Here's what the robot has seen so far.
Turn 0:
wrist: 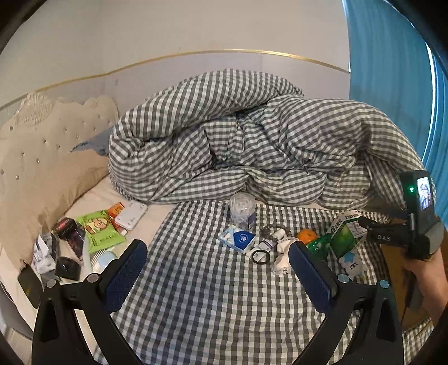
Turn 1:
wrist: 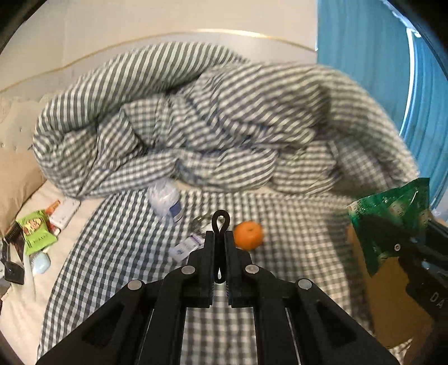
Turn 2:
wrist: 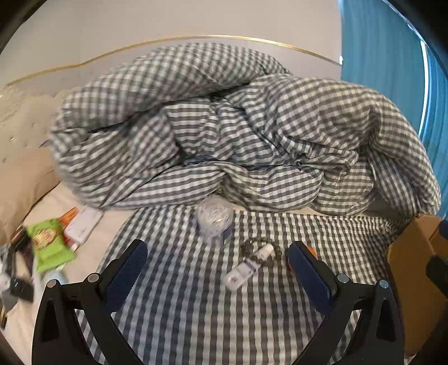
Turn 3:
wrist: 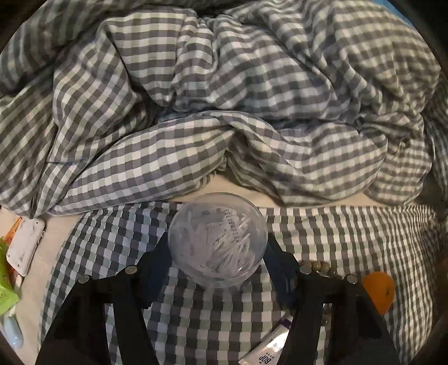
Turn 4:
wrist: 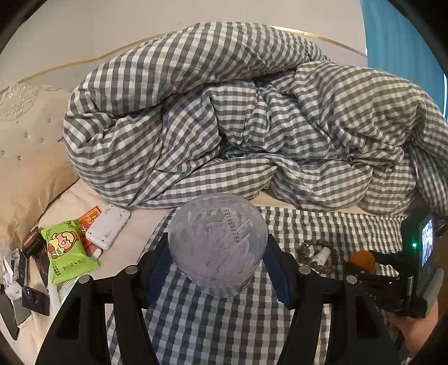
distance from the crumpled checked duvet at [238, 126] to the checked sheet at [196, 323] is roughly 334 mm
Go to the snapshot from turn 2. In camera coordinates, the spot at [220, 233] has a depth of 297 mm.
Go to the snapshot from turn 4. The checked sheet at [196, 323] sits 179 mm from the camera.
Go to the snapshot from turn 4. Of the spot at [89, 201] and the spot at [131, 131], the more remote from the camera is the spot at [89, 201].
